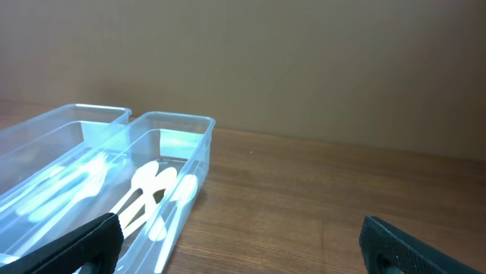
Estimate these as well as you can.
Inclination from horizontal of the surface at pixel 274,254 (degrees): 0
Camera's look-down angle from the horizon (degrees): 25
